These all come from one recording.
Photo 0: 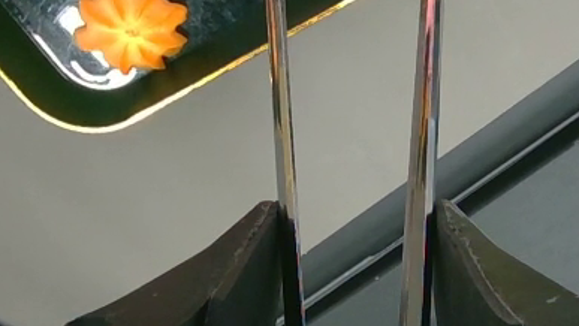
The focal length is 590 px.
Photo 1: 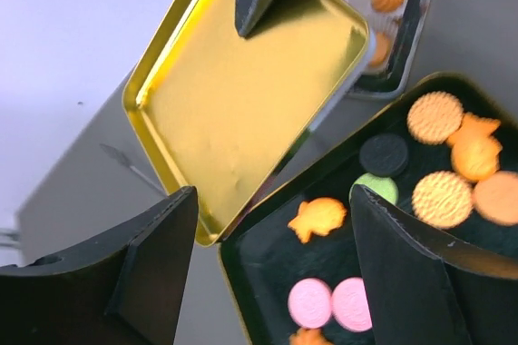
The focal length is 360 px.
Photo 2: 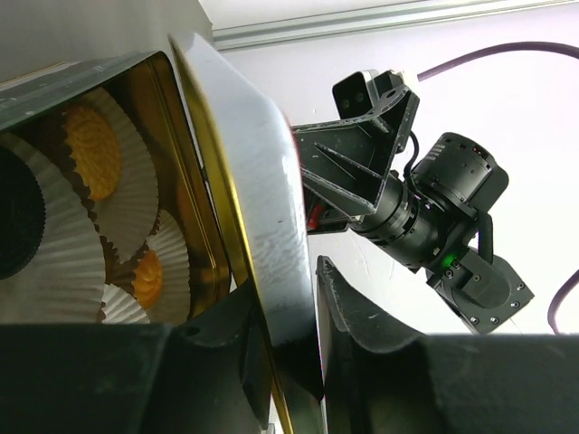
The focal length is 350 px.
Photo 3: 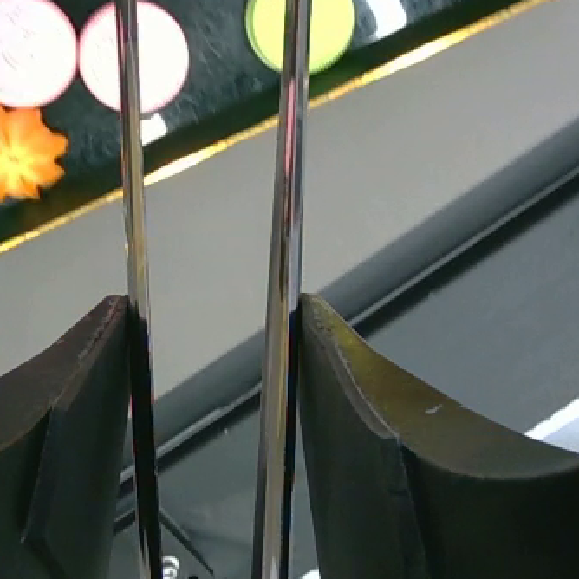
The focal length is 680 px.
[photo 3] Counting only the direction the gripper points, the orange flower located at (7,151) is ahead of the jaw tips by 120 millimetres.
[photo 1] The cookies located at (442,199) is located 216 millimetres from the end effector's fingertips.
